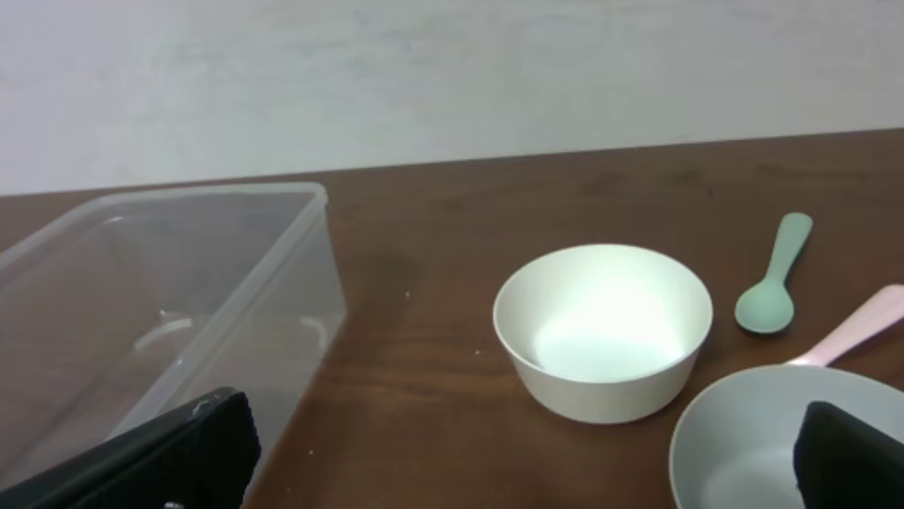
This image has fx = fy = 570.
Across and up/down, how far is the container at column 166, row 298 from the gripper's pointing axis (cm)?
Left: 26.1 centimetres, down: 14.4 centimetres.
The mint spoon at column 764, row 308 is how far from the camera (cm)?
34.4 centimetres.
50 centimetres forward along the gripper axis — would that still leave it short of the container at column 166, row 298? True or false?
False.
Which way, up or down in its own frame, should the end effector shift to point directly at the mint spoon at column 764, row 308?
Down.
